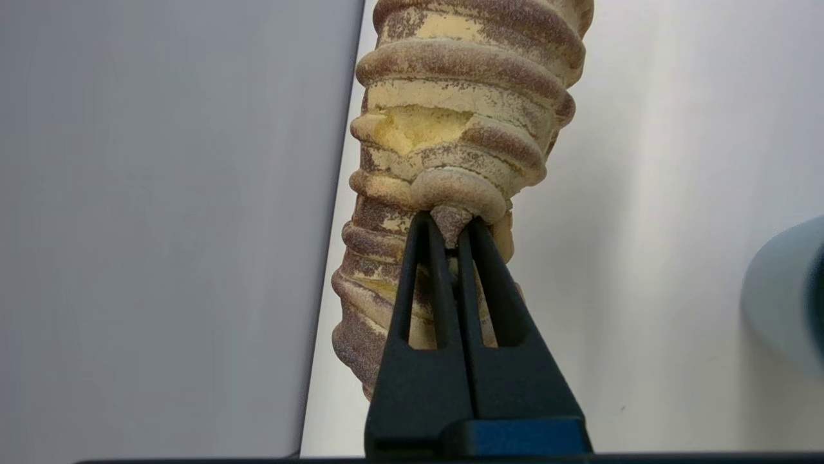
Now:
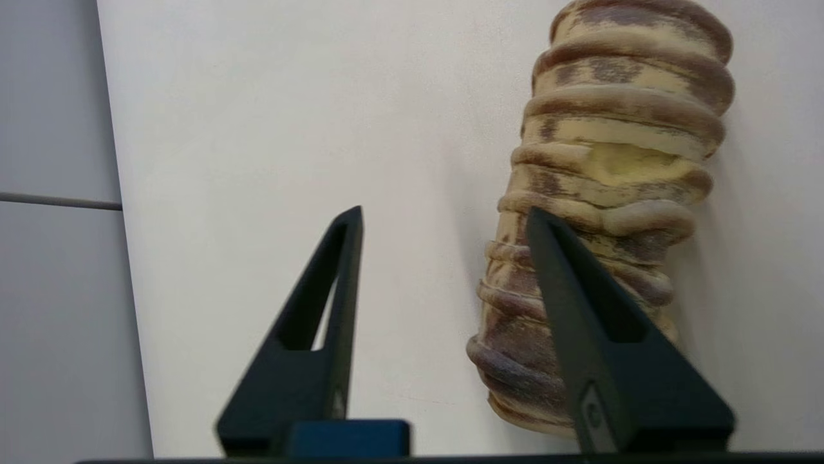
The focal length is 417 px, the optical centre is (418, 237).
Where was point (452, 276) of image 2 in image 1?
[721, 61]
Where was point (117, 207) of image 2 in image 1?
out of view
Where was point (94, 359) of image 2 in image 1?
[320, 78]
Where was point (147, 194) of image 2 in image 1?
out of view
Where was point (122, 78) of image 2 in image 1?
out of view
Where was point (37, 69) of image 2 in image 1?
out of view
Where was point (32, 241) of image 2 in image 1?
out of view
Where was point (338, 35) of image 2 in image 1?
out of view
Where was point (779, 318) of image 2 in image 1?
out of view
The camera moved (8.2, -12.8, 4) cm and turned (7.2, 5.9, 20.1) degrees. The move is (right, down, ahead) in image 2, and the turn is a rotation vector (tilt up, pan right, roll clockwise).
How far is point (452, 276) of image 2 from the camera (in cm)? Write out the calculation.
In image 1: (721, 61)
Lens distortion: small
Without the rotation = (721, 61) rotated by (-7.2, -5.9, -20.1) degrees = (587, 52)
Shift in y = 52 − 276 = -224 px
Pixels from centre = 52 − 237 = -185 px
Depth = (focal length × move down − pixels from centre × move ahead) ÷ shift = (417 × (-12.8) − (-185) × 4) ÷ (-224) = (-5337.6 − (-740)) ÷ (-224) = -4597.6 ÷ (-224) = 20.5 cm
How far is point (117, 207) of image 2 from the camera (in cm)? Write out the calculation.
In image 1: out of view, so can't triangulate
Estimated depth ≈ 32.3 cm
